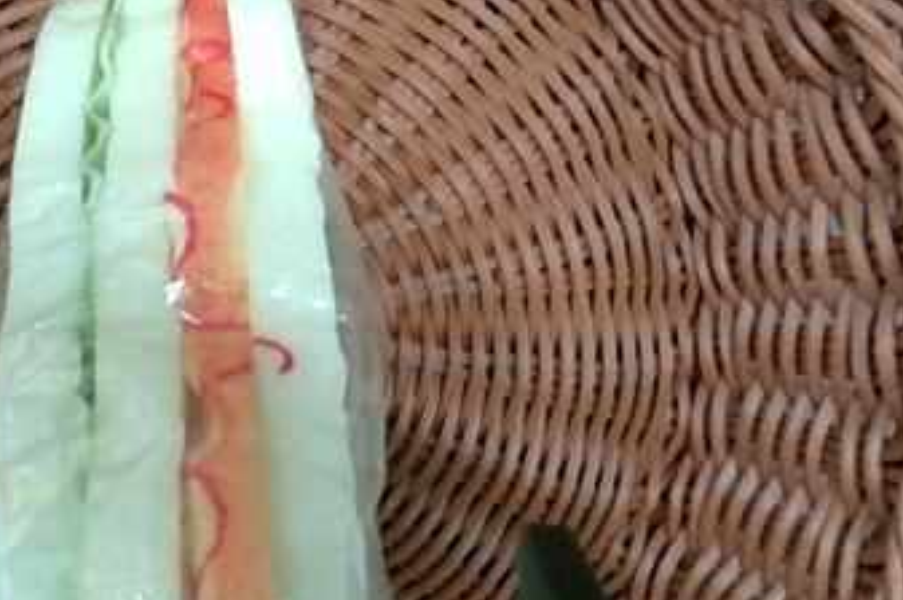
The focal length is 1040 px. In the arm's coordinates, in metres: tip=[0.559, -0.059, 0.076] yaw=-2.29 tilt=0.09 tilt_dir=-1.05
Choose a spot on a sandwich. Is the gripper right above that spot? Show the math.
Sandwich: at (180, 443)
Going straight down, the gripper lands at: (243, 550)
Error right in the image ~ -0.007 m
Error up in the image ~ 0.025 m
Image right, in the arm's axes = (cos(yaw), sin(yaw)) = (cos(-2.29), sin(-2.29)) = (-0.659, -0.752)
Image up, in the arm's axes = (-sin(yaw), cos(yaw)) = (0.752, -0.659)
Move = error right * image right + error up * image up = -0.007 * (-0.659, -0.752) + 0.025 * (0.752, -0.659) = (0.023, -0.011) m
New position = tip + move = (0.559, -0.059) + (0.023, -0.011) = (0.582, -0.070) m
Distance to move = sqrt(0.023**2 + (-0.011)**2) = 0.025 m
Lined up (within 0.02 m)? 0.025 >= 0.02, so no
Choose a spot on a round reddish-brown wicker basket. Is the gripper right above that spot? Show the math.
Round reddish-brown wicker basket: at (663, 148)
Going straight down, the gripper lands at: (243, 550)
Error right in the image ~ 0.089 m
Error up in the image ~ 0.061 m
Image right, in the arm's axes = (cos(yaw), sin(yaw)) = (cos(-2.29), sin(-2.29)) = (-0.659, -0.752)
Image up, in the arm's axes = (-sin(yaw), cos(yaw)) = (0.752, -0.659)
Move = error right * image right + error up * image up = 0.089 * (-0.659, -0.752) + 0.061 * (0.752, -0.659) = (-0.013, -0.107) m
New position = tip + move = (0.559, -0.059) + (-0.013, -0.107) = (0.546, -0.166) m
Distance to move = sqrt((-0.013)**2 + (-0.107)**2) = 0.108 m
Lined up (within 0.02 m)? 0.108 >= 0.02, so no
